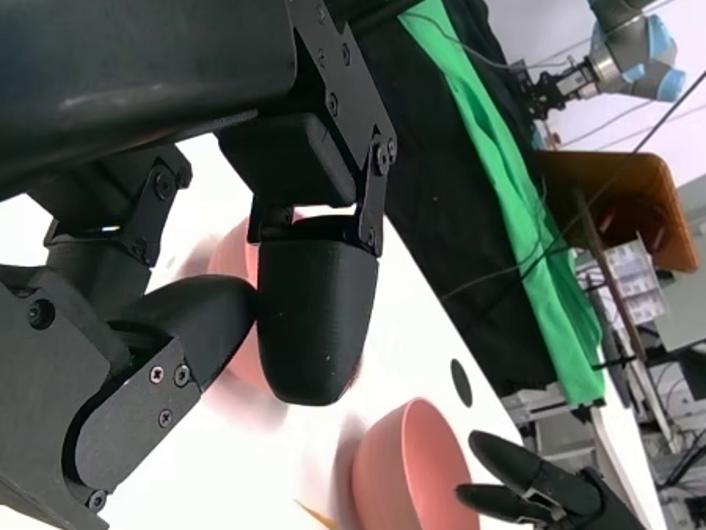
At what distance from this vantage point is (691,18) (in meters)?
1.945

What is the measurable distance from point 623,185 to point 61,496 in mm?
1203

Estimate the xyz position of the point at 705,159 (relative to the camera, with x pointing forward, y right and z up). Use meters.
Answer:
(2.186, 1.195, 0.362)

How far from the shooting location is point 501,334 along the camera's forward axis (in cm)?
109.0

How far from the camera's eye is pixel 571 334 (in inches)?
42.22

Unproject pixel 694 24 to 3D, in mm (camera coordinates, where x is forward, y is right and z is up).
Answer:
(1953, 1042, 739)

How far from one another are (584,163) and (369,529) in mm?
1002

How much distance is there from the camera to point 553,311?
41.51 inches

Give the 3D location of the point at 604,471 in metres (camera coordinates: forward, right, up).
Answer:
(1.292, 0.504, -0.415)

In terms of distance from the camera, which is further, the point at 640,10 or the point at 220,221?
the point at 640,10

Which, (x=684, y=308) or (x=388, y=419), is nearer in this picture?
(x=388, y=419)

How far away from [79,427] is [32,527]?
0.169 meters

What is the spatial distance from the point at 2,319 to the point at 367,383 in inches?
18.00

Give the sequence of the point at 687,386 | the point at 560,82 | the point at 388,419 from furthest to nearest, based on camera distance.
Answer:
the point at 687,386
the point at 560,82
the point at 388,419

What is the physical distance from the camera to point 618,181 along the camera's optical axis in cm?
115.8

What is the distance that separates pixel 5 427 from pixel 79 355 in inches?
0.55

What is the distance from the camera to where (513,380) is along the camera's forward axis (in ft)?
3.740

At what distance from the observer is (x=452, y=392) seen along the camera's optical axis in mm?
700

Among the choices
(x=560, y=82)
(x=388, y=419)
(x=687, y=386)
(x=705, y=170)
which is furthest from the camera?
(x=687, y=386)

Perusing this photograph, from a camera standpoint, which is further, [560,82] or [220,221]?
[560,82]

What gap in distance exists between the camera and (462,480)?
1.621 feet

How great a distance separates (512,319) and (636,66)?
636 millimetres

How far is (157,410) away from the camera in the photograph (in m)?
0.107
